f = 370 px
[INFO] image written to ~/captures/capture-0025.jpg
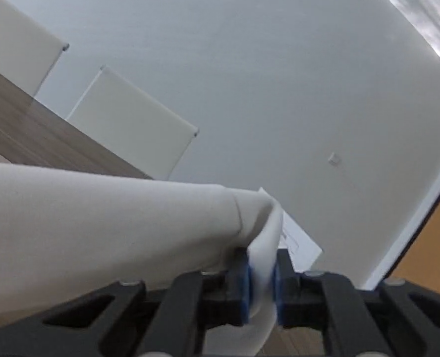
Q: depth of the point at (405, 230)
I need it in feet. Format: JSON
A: {"result_ft": 10.2}
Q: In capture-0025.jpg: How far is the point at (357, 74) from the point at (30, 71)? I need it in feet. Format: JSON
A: {"result_ft": 7.4}
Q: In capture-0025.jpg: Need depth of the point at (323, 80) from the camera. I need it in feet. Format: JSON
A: {"result_ft": 8.2}
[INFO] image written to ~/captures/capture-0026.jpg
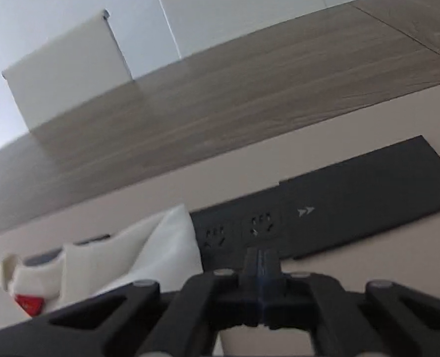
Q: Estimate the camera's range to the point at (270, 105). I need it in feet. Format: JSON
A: {"result_ft": 1.5}
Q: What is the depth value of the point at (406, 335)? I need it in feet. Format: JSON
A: {"result_ft": 0.2}
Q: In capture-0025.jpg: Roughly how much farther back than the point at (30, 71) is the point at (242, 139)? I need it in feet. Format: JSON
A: {"result_ft": 4.5}
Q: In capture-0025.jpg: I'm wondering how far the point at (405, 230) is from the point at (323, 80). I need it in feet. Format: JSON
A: {"result_ft": 5.5}
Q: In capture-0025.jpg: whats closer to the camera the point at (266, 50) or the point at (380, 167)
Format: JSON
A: {"result": "point at (266, 50)"}
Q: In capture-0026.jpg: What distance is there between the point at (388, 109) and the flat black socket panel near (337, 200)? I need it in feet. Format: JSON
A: {"result_ft": 0.4}
